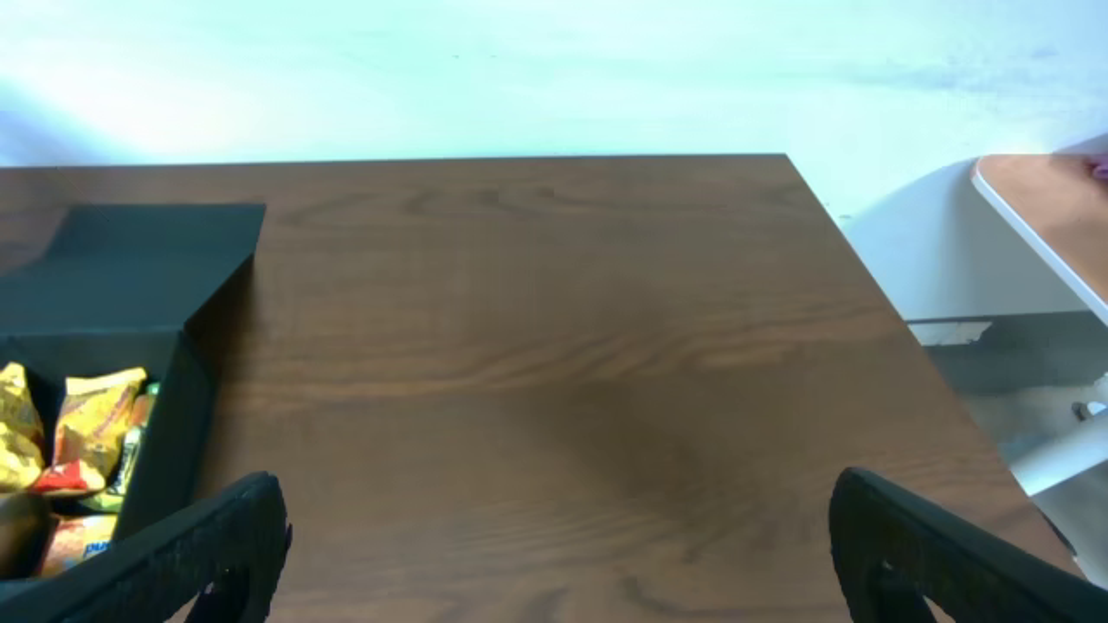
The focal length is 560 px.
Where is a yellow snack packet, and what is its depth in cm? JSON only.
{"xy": [94, 421], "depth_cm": 43.2}
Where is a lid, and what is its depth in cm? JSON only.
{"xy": [135, 262], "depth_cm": 57.3}
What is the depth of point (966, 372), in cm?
156.5
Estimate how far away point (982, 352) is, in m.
1.482
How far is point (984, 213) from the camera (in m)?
1.010
